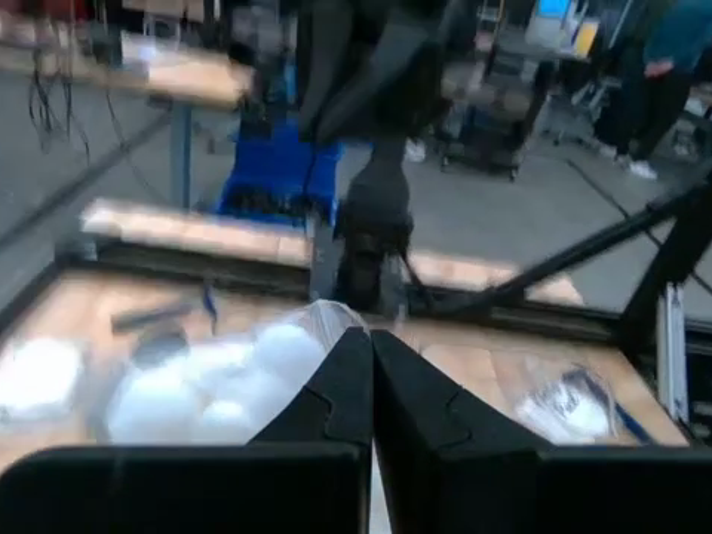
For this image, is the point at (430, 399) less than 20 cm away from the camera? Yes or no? Yes
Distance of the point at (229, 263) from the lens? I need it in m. 0.629 m
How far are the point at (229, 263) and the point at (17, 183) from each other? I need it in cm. 243.7 cm
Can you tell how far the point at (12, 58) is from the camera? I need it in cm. 160.5 cm
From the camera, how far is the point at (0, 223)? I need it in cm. 207.8 cm
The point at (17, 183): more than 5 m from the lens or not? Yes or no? No
